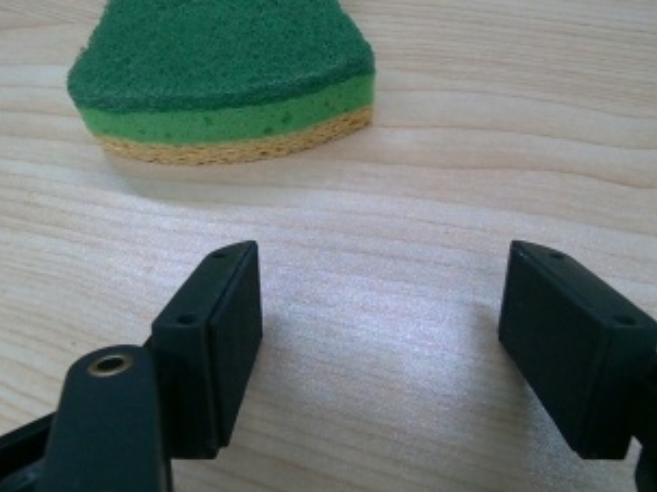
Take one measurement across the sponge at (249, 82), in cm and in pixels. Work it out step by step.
True size ≈ 7.7 cm
Edge pixels: (68, 82), (374, 82)
Size in pixels = 374 - 68 = 306 px
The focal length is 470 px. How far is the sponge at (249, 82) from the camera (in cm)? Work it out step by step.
Depth = focal length × true size / size in pixels = 470 × 7.7 / 306 = 11.8 cm
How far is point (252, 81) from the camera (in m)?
0.12
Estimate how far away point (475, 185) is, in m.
0.13
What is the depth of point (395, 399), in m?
0.10
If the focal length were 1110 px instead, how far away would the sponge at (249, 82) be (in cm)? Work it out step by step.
Depth = focal length × true size / size in pixels = 1110 × 7.7 / 306 = 27.9 cm
